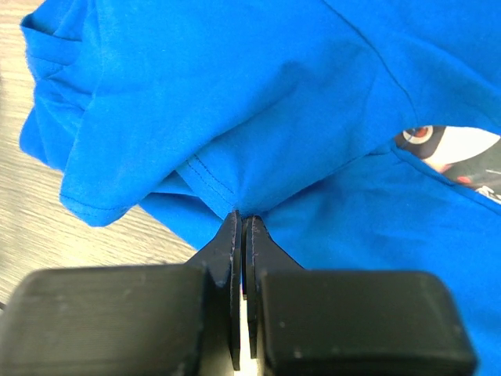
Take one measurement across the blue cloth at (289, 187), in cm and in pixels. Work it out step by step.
Real size ≈ 21.0 cm
Endpoints: (61, 187), (463, 187)
Size in the image = 463 - 61 = 402 px
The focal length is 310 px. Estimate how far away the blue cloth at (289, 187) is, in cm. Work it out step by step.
Depth = focal length × real size / size in the image = 310 × 21.0 / 402 = 16.2 cm
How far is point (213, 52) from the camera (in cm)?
15.3
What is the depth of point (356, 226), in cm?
15.2
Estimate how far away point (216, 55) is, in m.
0.15
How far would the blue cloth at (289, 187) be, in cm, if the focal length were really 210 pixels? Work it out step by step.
Depth = focal length × real size / size in the image = 210 × 21.0 / 402 = 11.0 cm
